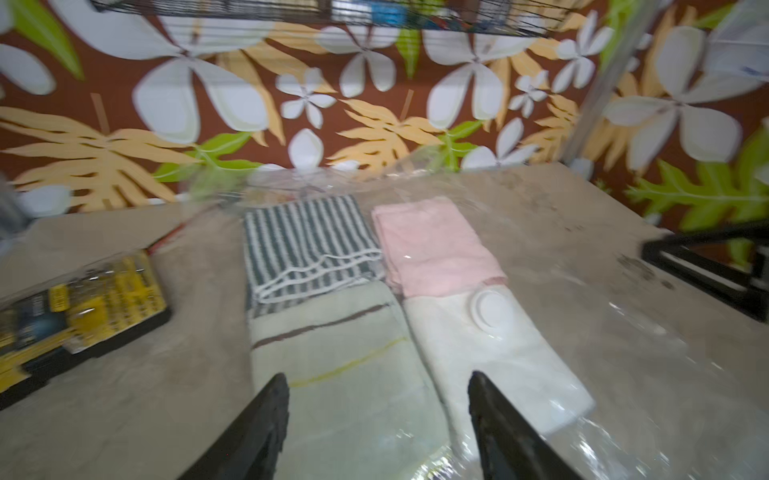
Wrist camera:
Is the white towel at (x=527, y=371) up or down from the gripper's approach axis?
down
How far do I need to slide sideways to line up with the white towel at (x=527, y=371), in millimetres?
159 mm to the right
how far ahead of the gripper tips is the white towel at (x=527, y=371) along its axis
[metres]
0.137 m
